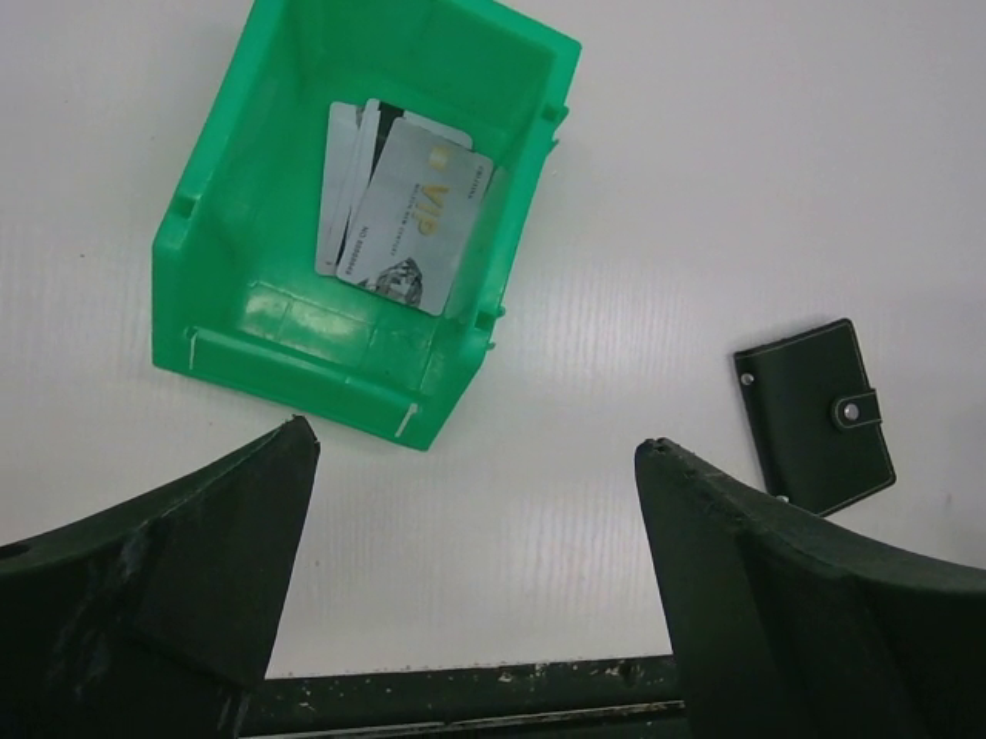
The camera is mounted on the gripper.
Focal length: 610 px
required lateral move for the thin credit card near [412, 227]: left
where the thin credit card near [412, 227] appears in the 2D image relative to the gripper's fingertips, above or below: above
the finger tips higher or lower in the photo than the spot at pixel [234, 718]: higher
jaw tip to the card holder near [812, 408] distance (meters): 0.276
